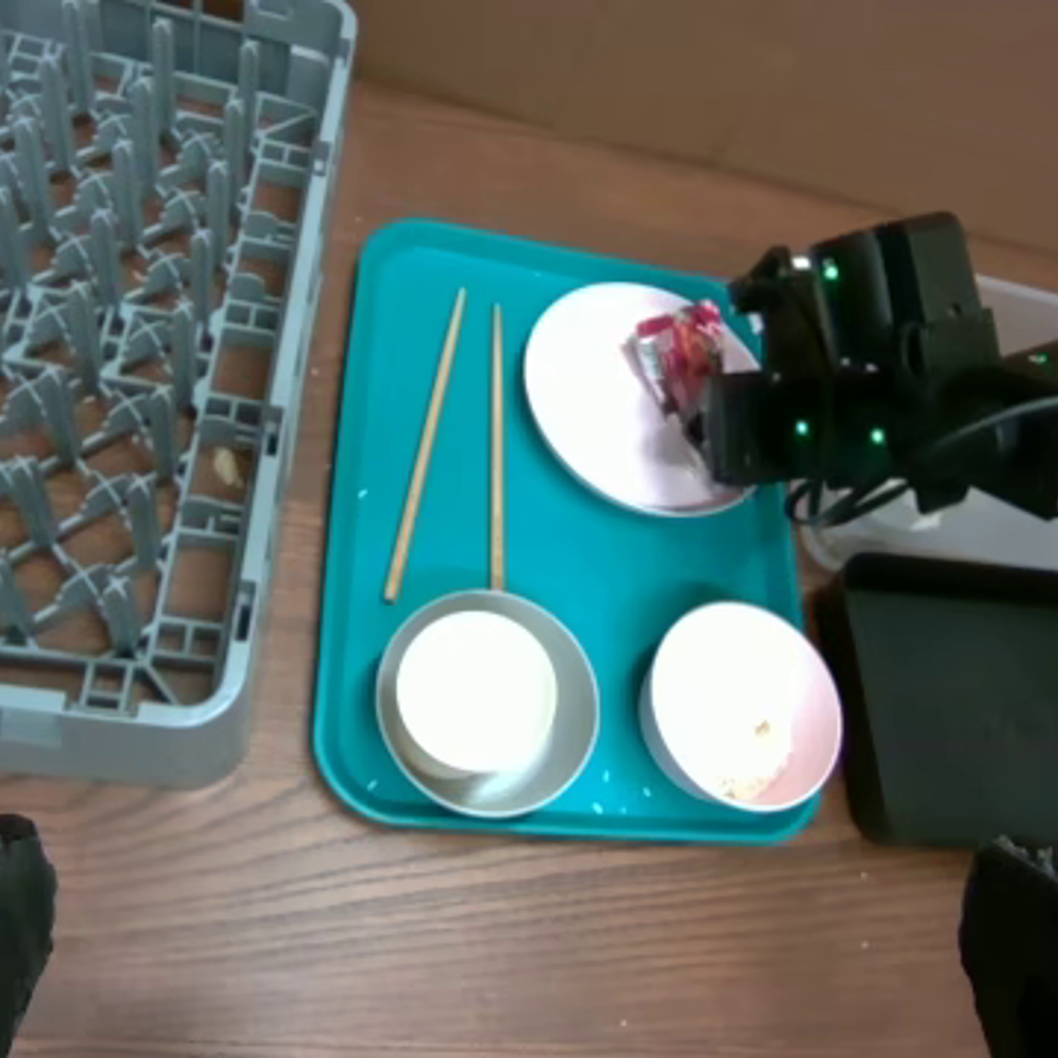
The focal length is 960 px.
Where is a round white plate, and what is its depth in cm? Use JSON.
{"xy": [609, 430], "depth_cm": 65.0}
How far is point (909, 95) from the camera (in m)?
0.745
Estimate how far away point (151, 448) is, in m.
0.546
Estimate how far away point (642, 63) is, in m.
0.722
